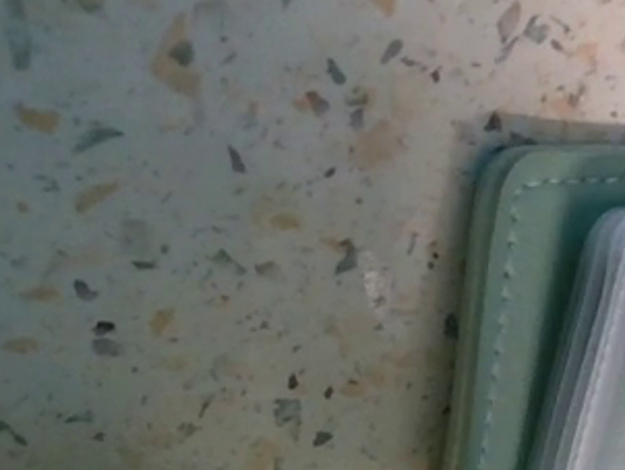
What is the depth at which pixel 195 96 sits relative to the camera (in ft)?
0.227

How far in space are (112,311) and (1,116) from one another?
1.9cm

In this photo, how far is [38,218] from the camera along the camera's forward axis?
0.221 feet

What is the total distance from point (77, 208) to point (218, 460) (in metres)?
0.031

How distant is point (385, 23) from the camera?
0.074 meters

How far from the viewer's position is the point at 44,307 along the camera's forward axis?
0.070m

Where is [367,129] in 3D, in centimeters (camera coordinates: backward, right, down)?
(-7.7, 0.5, -1.0)

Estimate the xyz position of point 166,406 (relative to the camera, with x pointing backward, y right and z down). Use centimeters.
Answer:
(-7.8, -1.4, 1.7)

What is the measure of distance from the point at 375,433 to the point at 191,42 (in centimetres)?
4.8

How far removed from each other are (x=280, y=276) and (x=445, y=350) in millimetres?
24

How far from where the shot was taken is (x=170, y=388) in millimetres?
78

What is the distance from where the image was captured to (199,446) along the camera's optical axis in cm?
8.1

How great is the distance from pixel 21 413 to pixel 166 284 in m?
0.017

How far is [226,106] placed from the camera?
0.071 meters

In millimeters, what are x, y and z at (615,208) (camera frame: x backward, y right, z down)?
(-88, 34, -3)

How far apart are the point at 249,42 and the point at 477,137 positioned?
0.026 m

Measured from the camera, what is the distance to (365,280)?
3.26 inches

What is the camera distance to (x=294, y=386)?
8.4 cm
